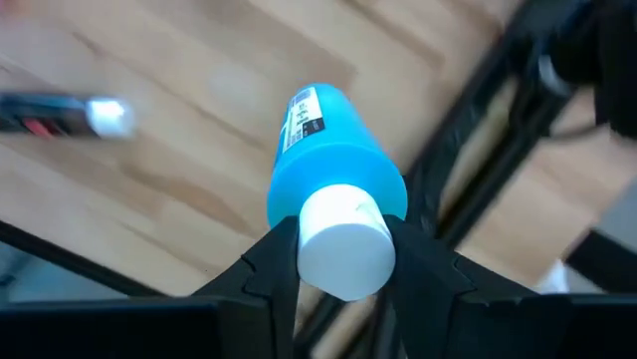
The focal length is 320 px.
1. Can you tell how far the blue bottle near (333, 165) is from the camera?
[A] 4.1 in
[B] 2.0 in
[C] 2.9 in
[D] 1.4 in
[A]
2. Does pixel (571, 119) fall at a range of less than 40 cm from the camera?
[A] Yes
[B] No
[A]
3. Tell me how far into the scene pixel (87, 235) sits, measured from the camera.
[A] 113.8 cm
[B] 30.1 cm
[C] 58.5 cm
[B]
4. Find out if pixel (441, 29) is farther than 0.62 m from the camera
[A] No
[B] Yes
[A]
